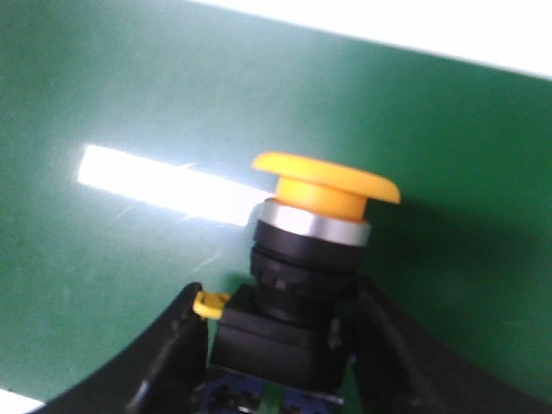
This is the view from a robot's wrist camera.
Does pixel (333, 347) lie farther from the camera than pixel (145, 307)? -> no
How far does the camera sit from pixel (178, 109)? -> 14.9cm
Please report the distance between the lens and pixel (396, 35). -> 14.5cm
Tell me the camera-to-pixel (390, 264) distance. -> 14.4cm
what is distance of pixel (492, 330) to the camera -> 14.1cm
